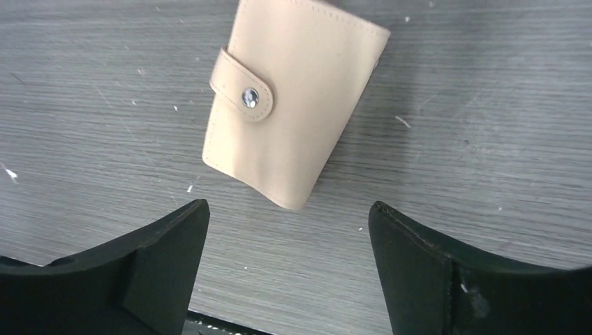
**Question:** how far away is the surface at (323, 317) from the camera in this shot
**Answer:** 21.9 centimetres

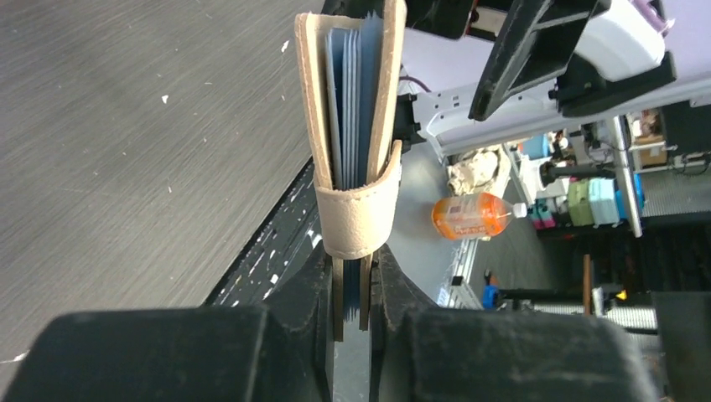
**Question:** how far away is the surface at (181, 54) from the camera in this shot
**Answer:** 43.9 centimetres

